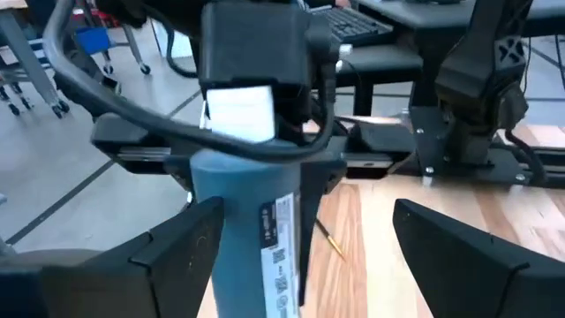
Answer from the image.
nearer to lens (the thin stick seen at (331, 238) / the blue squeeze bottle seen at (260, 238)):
blue squeeze bottle
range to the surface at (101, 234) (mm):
1447
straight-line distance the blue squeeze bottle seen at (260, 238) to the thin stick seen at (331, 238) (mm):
235
